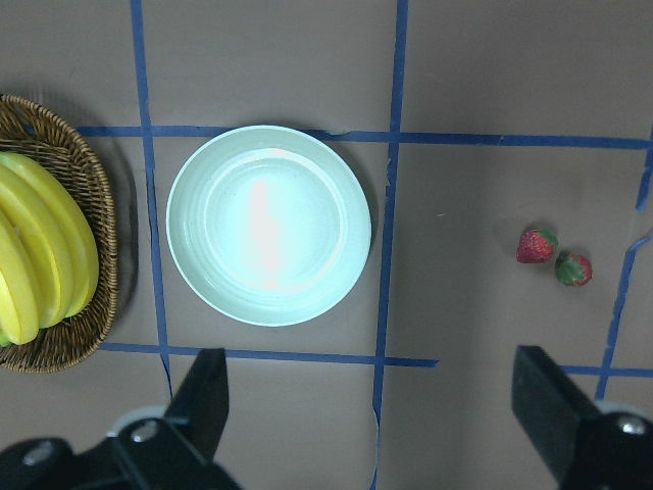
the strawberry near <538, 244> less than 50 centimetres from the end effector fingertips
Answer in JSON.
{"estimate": true}

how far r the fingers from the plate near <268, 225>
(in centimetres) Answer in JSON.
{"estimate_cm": 32.8}

